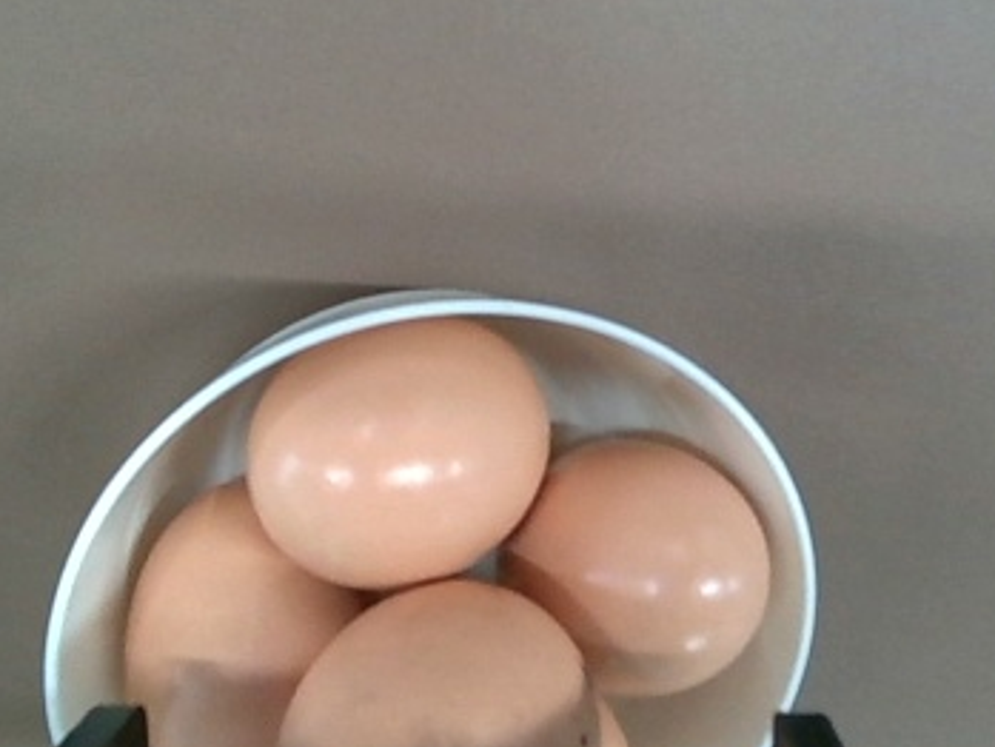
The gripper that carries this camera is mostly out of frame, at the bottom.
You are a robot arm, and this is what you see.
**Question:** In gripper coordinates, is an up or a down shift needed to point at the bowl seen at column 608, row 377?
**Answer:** Up.

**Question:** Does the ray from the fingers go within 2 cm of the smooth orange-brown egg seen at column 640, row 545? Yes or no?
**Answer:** No.

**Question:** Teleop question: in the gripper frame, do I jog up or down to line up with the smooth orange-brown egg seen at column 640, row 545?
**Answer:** Up.

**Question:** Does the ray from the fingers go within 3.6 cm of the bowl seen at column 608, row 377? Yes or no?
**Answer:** No.

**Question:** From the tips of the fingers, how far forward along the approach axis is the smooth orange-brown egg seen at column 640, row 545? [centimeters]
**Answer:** 0.5 cm.

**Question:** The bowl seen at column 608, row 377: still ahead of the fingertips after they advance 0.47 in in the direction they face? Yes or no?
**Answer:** Yes.

